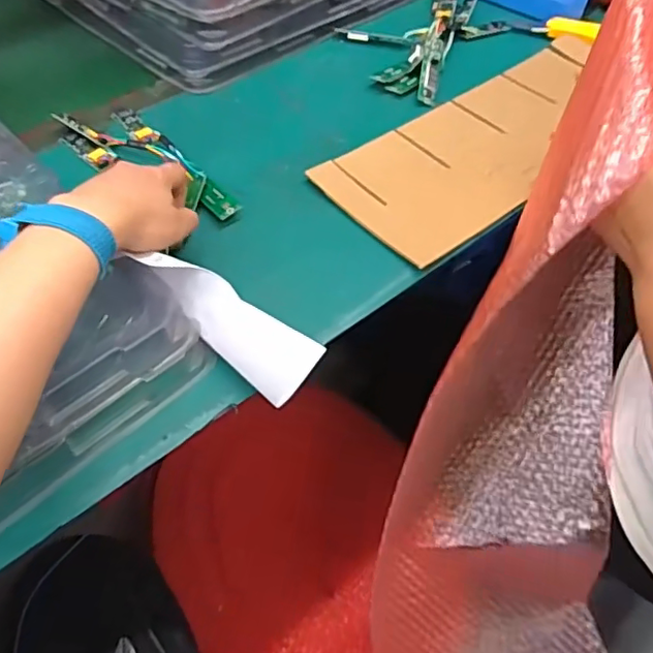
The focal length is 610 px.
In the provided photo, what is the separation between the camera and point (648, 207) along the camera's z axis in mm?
373

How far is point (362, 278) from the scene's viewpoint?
44.9cm

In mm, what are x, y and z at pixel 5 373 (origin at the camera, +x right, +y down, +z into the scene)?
(-134, 19, 242)

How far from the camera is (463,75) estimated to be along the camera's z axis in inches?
23.92

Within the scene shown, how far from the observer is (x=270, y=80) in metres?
0.586

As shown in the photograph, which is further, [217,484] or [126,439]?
[217,484]

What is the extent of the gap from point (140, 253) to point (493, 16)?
1.741ft

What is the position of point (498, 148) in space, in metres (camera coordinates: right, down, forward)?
(0.150, -0.160, 0.543)

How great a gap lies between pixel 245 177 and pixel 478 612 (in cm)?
52.6

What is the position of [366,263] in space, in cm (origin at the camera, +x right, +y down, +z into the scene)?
(2.7, -4.9, 45.5)

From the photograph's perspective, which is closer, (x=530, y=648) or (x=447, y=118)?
(x=447, y=118)

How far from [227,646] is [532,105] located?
68.6 centimetres

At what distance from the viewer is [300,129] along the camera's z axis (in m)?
0.540

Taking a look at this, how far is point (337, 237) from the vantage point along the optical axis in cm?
46.8

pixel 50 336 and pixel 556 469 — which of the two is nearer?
pixel 50 336

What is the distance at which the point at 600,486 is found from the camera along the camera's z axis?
1.899 ft

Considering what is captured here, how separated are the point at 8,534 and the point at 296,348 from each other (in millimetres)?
193

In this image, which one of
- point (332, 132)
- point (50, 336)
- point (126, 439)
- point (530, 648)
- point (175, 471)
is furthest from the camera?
point (175, 471)

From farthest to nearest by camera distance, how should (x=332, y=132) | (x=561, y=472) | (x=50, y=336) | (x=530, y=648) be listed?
(x=530, y=648) > (x=561, y=472) > (x=332, y=132) > (x=50, y=336)

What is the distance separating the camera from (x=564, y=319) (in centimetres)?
58.6

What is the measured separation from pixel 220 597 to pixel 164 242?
1.819 feet

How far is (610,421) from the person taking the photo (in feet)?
1.901

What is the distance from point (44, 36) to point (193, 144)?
0.380 meters
